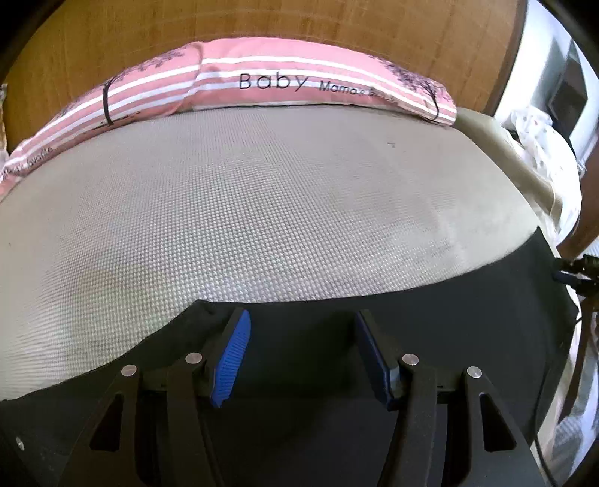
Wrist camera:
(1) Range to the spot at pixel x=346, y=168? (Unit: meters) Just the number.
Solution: 0.223
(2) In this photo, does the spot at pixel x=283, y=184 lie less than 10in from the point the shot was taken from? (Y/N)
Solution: Y
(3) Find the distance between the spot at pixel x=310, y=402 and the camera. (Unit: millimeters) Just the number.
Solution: 104
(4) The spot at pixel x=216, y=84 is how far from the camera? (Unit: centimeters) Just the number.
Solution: 22.1
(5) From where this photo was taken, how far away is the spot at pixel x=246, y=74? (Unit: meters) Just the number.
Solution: 0.225
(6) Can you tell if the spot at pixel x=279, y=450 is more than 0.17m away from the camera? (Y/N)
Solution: N
